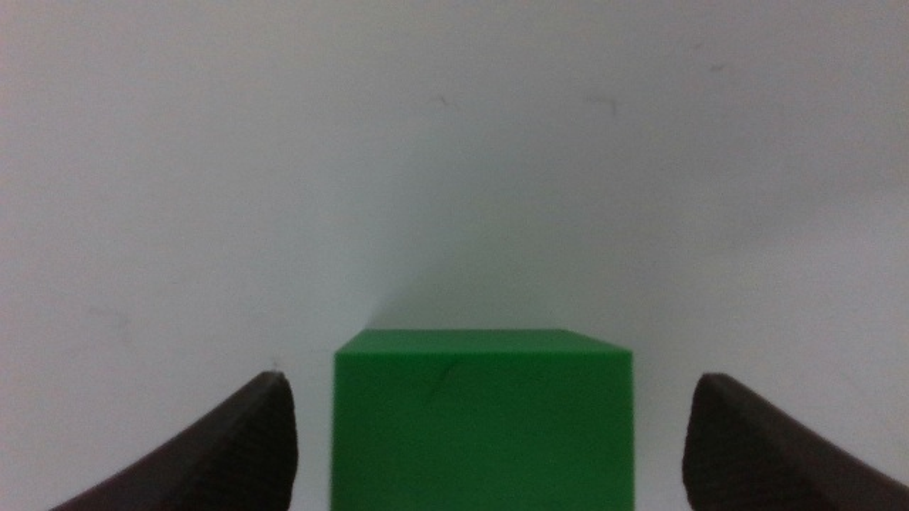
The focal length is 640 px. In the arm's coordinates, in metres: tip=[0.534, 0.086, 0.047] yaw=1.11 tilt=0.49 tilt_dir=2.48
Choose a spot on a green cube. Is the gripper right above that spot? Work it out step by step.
Green cube: at (483, 418)
Going straight down, the gripper lands at: (484, 431)
Gap right in the image ≈ -0.001 m
Gap up in the image ≈ 0.003 m
Image right, in the arm's axes = (cos(yaw), sin(yaw)) = (cos(1.11), sin(1.11)) = (0.445, 0.896)
Image up, in the arm's axes = (-sin(yaw), cos(yaw)) = (-0.896, 0.445)
Move = gap right · image right + gap up · image up = -0.001 · (0.445, 0.896) + 0.003 · (-0.896, 0.445) = (-0.003, 0.000) m
Goal = tip + move = (0.534, 0.086) + (-0.003, 0.000) = (0.531, 0.086) m
Distance to move = √((-0.003)² + 0.000²) = 0.003 m
Lined up (within 0.02 m)? 0.003 < 0.02, so yes
